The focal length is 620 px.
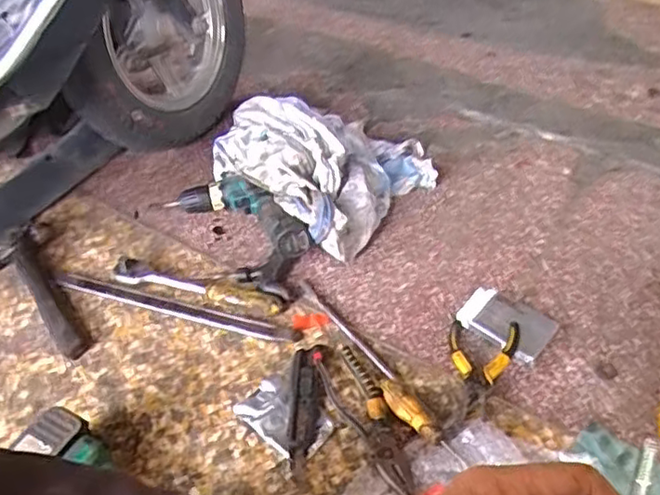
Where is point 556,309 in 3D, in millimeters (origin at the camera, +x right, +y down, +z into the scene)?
(298, 81, 819)

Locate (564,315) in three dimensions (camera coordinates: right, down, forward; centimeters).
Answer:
(30.6, 8.9, 81.1)

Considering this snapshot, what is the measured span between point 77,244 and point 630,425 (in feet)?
2.605

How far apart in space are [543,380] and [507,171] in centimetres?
42.4

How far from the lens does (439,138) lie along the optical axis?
3.704 feet

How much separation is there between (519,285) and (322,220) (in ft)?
0.938

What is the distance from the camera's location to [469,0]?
1.551m

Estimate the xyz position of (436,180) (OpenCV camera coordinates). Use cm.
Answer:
(17.3, -11.0, 101.2)

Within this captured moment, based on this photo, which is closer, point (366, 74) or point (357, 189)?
point (357, 189)

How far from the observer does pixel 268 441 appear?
0.700 m

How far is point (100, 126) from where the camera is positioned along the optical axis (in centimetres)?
94.9

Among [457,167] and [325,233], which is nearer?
[325,233]

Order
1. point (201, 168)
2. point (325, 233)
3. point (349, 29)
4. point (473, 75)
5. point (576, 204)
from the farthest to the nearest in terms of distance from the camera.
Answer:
point (349, 29) > point (473, 75) > point (201, 168) > point (576, 204) > point (325, 233)

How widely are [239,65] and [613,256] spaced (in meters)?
0.748

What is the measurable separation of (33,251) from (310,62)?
2.197 feet

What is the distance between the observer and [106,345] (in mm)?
806

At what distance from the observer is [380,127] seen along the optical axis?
1.170 metres

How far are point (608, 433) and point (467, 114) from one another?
0.670 meters

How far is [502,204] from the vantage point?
98.1cm

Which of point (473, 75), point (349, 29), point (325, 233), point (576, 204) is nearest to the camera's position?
point (325, 233)

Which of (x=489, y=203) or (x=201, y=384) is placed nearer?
(x=201, y=384)

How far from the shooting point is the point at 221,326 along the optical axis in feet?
2.696

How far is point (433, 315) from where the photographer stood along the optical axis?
0.820 metres
